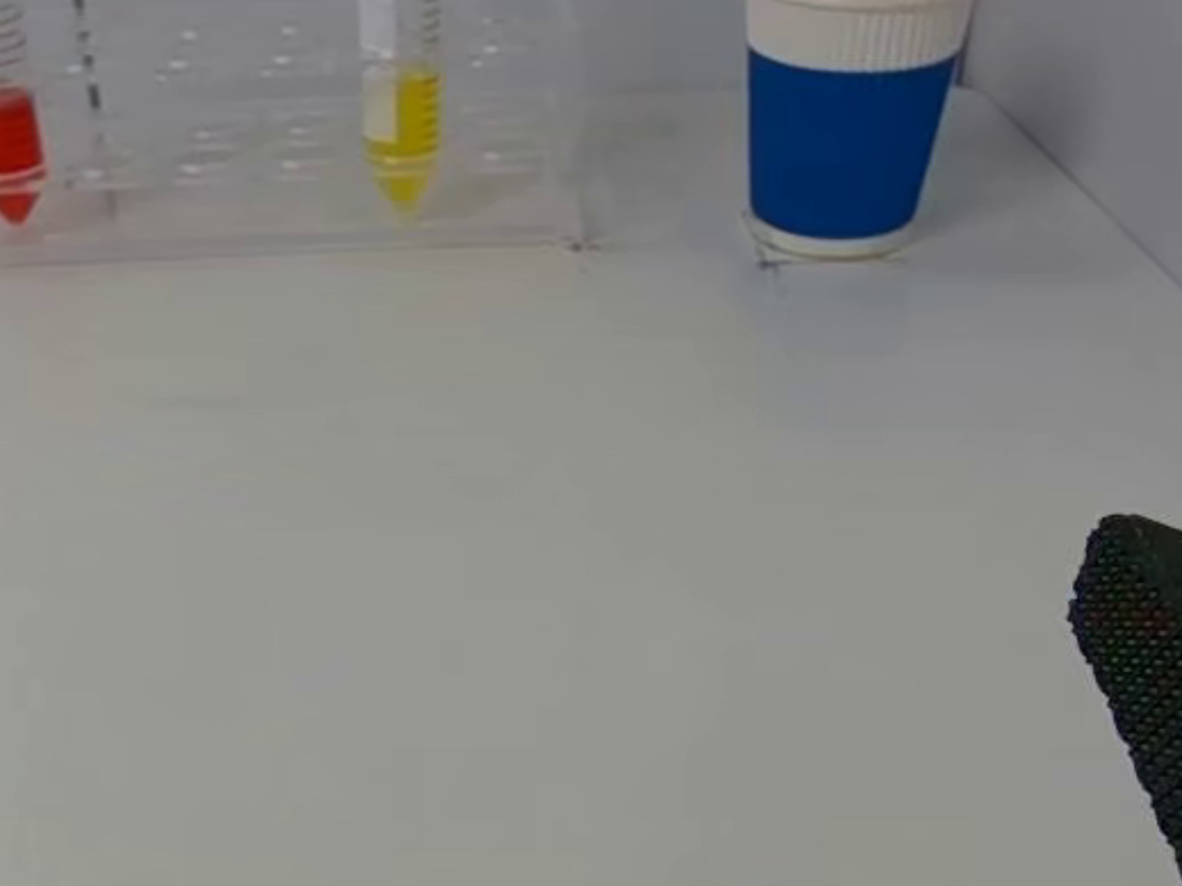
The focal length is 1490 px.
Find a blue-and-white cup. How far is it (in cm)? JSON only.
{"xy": [882, 1], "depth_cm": 46.3}
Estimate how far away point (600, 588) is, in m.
0.373
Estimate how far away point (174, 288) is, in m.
0.531
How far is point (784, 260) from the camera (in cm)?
52.6
